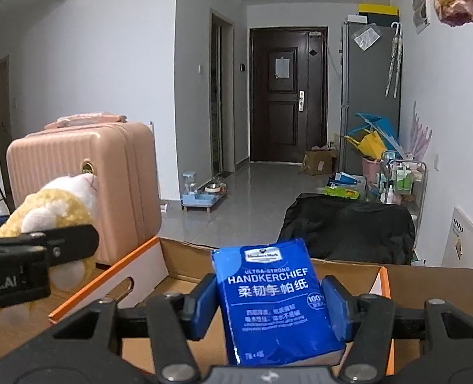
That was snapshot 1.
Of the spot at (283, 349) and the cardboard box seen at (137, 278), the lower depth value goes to the spot at (283, 349).
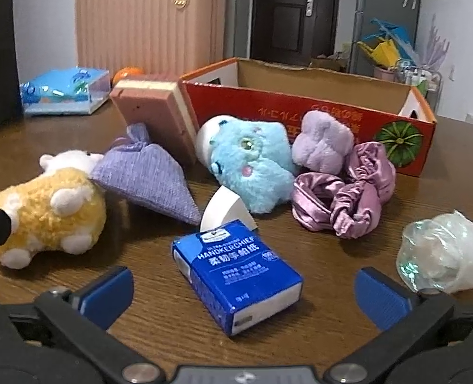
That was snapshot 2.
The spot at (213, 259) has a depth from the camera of 21 cm.
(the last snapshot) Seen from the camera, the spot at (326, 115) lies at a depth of 30 cm.
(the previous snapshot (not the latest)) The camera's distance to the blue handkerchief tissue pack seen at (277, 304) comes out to 12 cm.
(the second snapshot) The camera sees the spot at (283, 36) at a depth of 449 cm.
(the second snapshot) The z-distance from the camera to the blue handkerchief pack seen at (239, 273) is 20 cm.
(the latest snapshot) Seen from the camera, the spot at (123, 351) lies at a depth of 6 cm.
